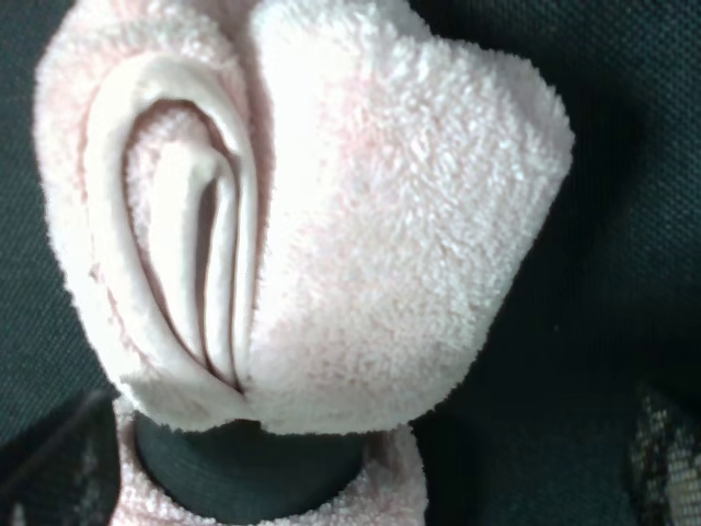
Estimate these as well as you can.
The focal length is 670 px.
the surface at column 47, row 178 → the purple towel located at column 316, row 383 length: no purple towel in view
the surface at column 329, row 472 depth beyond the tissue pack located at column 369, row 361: can't see any tissue pack
estimated depth of the rolled pink towel located at column 371, row 241: 4.1 in
